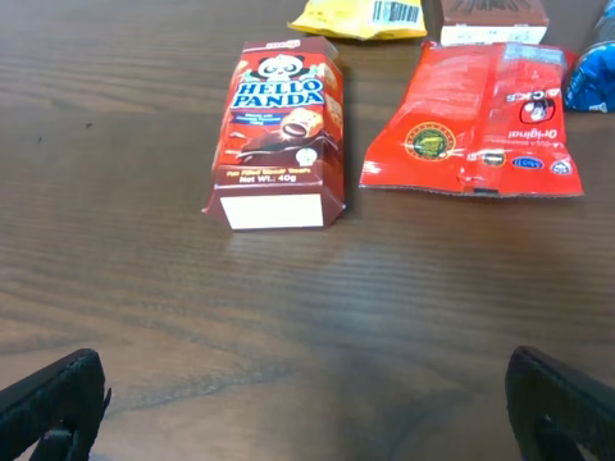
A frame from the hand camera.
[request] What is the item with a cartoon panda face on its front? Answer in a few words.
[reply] A box of Hello Panda biscuits
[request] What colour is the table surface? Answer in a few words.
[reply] Dark brown
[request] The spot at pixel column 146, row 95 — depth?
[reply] approx. 0.331 metres
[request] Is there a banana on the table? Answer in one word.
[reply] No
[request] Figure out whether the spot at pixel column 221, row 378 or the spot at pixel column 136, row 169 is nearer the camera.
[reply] the spot at pixel column 221, row 378
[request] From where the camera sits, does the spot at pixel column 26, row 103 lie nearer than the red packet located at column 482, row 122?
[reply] no
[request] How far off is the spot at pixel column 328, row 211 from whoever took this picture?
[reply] approx. 0.231 metres
